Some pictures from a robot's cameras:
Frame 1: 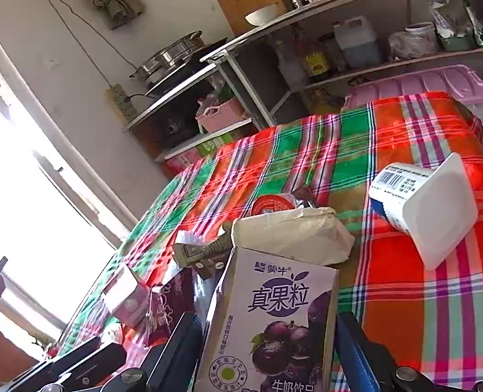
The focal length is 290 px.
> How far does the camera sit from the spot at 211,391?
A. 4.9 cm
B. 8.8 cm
B
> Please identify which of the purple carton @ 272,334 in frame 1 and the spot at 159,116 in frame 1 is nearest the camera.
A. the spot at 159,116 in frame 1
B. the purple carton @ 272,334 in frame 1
B
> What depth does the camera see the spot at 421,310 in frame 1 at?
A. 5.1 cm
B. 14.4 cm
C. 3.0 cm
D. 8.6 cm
B
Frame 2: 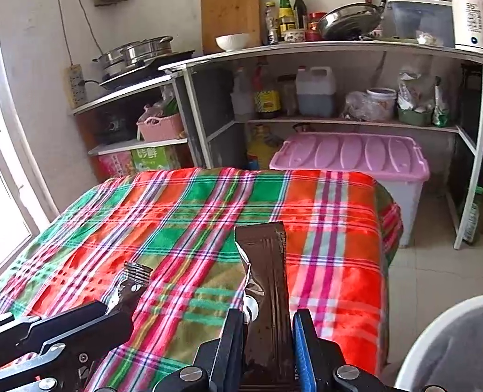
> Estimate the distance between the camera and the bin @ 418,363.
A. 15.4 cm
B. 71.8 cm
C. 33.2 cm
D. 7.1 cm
A
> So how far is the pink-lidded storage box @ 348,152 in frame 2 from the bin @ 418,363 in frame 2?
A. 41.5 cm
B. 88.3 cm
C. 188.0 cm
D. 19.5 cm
B
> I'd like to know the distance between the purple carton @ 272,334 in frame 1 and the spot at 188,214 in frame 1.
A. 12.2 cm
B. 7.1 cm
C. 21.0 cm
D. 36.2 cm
D
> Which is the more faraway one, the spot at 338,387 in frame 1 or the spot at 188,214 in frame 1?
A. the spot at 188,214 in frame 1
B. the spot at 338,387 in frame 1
A
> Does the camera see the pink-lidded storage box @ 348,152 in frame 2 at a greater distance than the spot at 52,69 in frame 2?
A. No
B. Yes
A
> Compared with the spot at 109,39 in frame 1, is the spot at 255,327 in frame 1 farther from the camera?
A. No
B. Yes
A
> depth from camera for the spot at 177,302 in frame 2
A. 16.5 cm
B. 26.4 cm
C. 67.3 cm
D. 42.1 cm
B
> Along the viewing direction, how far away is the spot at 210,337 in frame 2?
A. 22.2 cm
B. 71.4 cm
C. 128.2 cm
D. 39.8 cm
A
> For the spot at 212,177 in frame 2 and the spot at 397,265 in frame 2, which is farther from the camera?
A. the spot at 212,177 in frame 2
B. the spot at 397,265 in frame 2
B
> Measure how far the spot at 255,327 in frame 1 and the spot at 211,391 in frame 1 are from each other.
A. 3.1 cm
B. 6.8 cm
A
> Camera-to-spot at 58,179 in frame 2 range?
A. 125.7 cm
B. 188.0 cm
A
